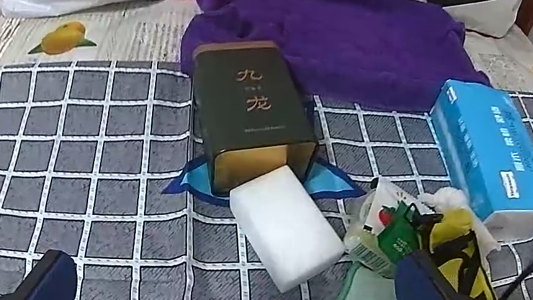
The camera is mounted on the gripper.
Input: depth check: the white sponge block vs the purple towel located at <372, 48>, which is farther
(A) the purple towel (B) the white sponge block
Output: A
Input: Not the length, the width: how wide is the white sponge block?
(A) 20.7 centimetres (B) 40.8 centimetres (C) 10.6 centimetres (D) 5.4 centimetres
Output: D
